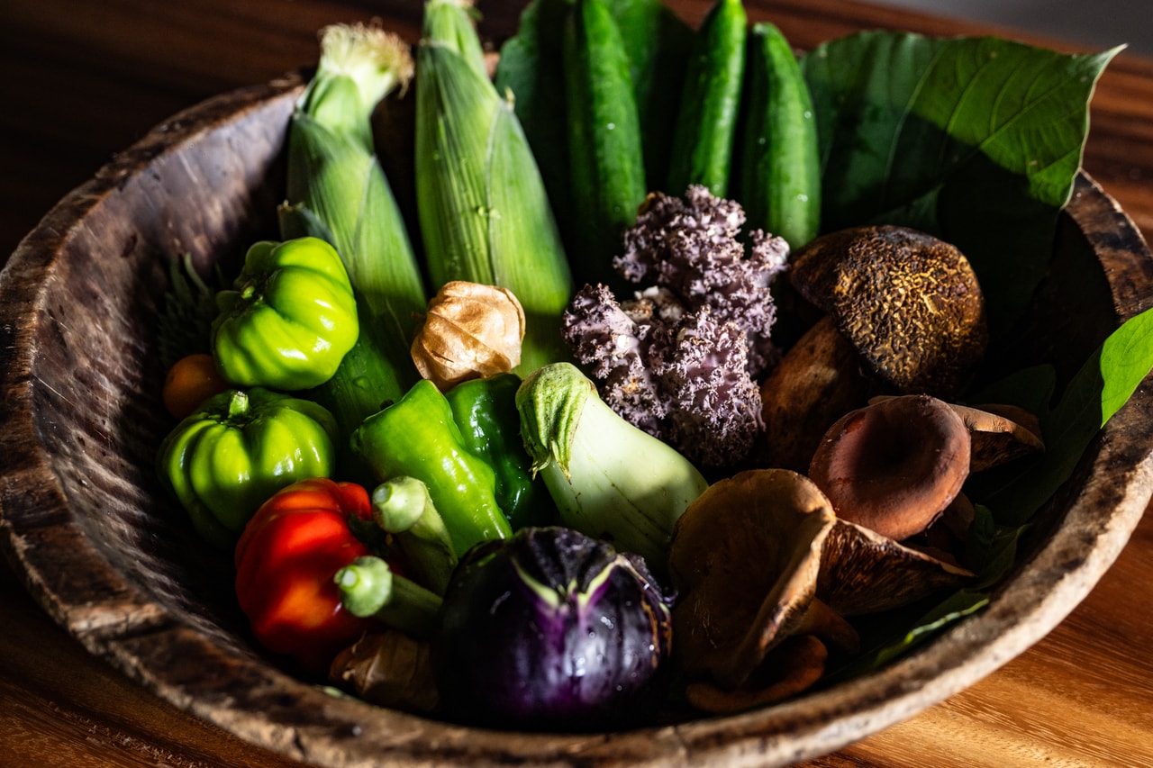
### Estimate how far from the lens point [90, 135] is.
79.4 centimeters.

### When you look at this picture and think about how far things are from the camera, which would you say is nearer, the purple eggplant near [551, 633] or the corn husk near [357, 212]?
The purple eggplant.

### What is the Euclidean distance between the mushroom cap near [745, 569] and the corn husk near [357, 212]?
28.4 centimeters.

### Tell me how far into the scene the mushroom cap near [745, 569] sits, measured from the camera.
49.4 centimeters.

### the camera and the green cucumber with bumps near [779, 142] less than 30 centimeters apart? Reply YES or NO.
NO.

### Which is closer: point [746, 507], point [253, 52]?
Point [746, 507].

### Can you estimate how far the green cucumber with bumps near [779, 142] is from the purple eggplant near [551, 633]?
31.5 centimeters.

